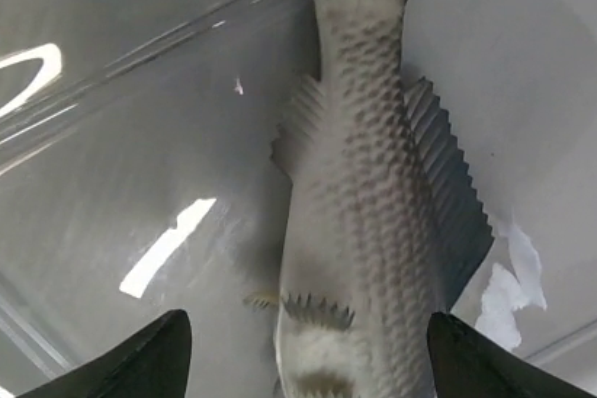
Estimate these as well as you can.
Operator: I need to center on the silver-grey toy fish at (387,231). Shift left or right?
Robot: Right.
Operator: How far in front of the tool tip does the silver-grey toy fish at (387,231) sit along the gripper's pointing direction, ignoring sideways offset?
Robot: 18 mm.
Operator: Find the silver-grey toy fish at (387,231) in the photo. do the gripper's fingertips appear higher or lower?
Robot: Lower.
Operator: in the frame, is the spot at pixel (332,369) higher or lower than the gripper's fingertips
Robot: Lower.
